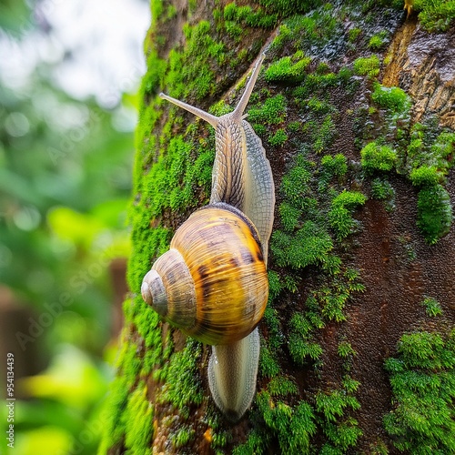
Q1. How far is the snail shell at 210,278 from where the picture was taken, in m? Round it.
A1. I'd estimate 0.14 metres.

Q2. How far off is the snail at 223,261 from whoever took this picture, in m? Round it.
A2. 0.14 metres or so.

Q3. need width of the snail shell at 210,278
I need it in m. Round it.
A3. I'd estimate 0.03 metres.

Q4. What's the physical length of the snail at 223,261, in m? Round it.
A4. Approximately 0.08 metres.

